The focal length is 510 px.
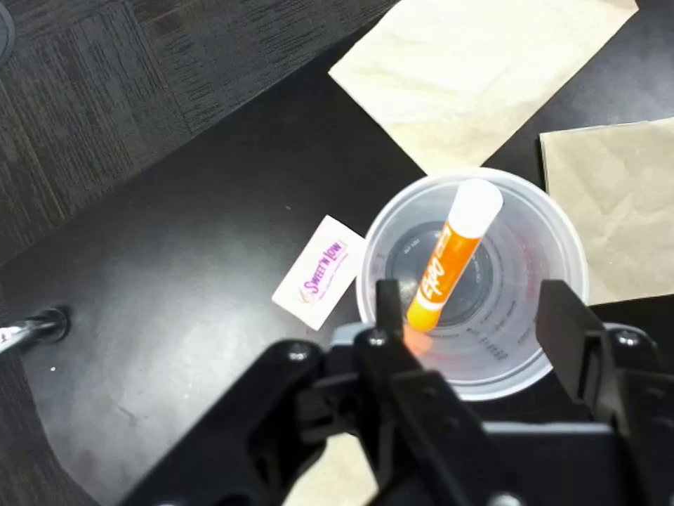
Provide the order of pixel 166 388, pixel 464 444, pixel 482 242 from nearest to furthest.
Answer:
pixel 464 444 → pixel 482 242 → pixel 166 388

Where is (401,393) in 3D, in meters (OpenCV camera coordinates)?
(0.012, 0.026, 0.095)

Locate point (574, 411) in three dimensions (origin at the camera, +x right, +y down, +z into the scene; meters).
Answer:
(0.144, 0.096, 0.303)

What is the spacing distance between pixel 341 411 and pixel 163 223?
23.7 cm

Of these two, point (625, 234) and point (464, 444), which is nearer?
point (464, 444)

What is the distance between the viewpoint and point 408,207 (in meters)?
0.22

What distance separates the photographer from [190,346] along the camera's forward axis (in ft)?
1.05

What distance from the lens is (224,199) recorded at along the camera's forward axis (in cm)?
32.1

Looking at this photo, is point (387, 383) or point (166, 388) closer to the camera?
point (387, 383)

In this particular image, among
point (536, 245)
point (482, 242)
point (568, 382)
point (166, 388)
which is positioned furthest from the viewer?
point (166, 388)

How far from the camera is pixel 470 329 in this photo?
0.960 ft

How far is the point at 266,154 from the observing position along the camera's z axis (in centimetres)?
31.9

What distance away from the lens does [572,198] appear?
30.4 centimetres

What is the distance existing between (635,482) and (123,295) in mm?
306

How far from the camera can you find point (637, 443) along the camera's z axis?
7.9 centimetres

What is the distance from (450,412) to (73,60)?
4.758 feet

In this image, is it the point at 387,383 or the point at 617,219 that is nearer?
the point at 387,383

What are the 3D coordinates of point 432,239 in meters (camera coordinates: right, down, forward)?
(0.058, -0.008, 0.308)

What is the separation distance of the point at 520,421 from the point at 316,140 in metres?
0.21

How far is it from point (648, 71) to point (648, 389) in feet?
0.93

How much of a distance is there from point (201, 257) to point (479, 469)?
0.27 metres

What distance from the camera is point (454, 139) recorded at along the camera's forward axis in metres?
0.31

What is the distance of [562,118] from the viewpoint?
30.8 centimetres
